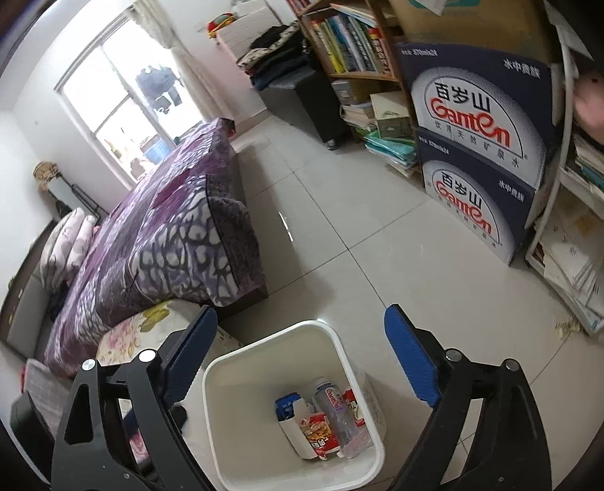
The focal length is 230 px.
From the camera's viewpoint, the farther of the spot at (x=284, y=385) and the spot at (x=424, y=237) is the spot at (x=424, y=237).
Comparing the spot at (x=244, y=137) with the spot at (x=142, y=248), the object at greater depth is the spot at (x=244, y=137).
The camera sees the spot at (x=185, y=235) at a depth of 47 cm.
